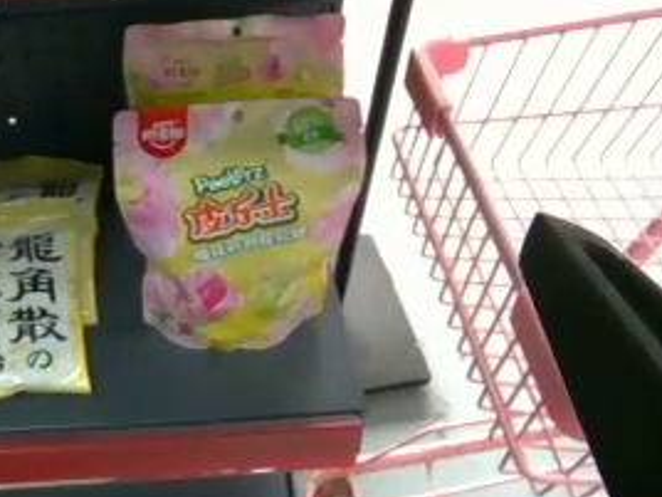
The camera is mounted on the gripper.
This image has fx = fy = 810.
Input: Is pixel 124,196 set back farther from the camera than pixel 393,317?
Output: No
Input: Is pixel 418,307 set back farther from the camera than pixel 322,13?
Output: Yes
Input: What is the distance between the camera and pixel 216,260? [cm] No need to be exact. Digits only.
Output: 58
